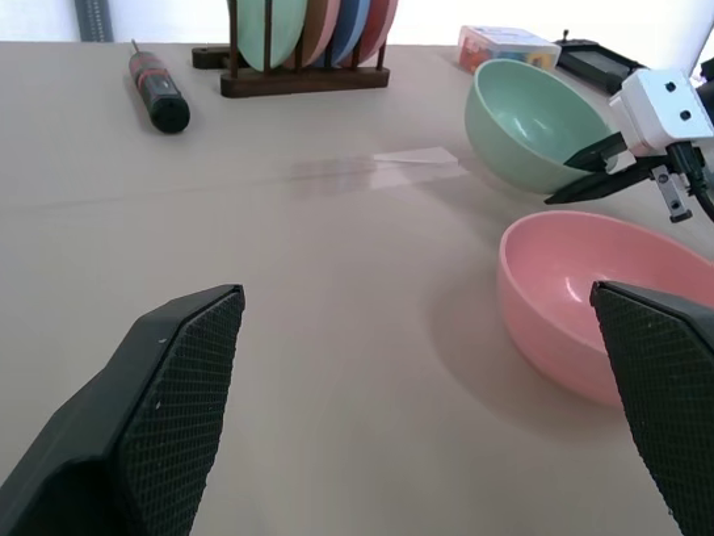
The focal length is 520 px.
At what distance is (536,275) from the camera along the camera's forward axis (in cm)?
32.6

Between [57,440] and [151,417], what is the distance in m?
0.01

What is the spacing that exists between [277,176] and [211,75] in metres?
0.26

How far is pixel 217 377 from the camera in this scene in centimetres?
8.9

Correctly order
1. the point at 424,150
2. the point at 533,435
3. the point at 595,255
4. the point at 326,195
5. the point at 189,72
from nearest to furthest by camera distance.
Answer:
the point at 533,435, the point at 595,255, the point at 326,195, the point at 424,150, the point at 189,72

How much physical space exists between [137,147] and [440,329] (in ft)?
1.03

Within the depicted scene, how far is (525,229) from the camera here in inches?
12.33

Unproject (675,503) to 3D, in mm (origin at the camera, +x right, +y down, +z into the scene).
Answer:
(47, 35, 75)

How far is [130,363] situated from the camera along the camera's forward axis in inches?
2.75

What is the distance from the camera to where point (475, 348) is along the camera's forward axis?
0.943 ft

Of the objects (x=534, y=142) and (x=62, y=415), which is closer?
(x=62, y=415)

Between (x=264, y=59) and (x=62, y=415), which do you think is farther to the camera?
(x=264, y=59)

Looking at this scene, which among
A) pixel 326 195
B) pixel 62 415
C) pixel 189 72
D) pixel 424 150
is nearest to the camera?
pixel 62 415

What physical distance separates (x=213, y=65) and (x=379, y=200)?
1.154ft

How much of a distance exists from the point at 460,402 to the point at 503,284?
6.5 centimetres

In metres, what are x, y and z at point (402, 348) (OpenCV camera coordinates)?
(0.025, 0.044, 0.284)

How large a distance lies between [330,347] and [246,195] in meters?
0.17

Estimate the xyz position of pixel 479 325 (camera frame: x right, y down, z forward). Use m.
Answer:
(0.072, 0.034, 0.304)

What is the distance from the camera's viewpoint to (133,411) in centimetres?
6.3

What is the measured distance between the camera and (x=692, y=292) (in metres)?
0.29

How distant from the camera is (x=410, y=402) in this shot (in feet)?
0.84

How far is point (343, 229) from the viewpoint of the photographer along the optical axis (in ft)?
1.24

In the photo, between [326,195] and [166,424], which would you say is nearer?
[166,424]
